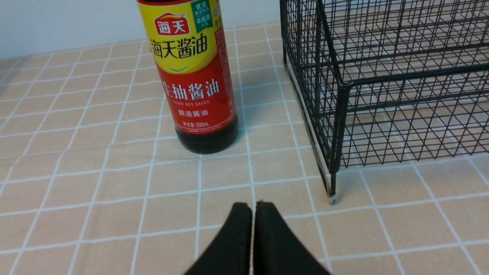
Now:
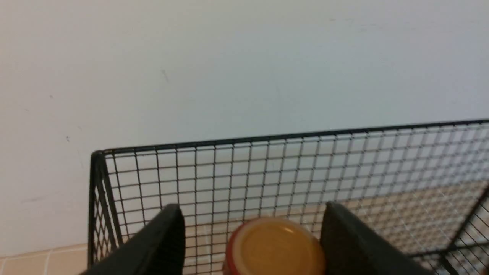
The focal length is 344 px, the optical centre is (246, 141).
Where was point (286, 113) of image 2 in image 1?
out of view
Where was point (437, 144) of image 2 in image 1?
out of view
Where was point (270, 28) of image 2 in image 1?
out of view
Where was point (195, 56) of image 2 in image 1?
out of view
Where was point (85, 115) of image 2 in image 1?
out of view
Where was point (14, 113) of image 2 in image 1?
out of view
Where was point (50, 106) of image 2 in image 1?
out of view
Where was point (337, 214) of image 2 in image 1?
on the gripper
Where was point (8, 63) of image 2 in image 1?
out of view
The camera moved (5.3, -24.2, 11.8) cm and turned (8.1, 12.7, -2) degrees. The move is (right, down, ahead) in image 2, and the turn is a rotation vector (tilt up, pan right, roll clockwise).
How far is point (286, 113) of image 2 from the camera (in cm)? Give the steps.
In image 1: out of view, so can't triangulate
Depth by eye ≈ 41.1 cm
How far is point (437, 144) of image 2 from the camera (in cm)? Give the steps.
In image 1: out of view, so can't triangulate
Depth by eye ≈ 50.3 cm
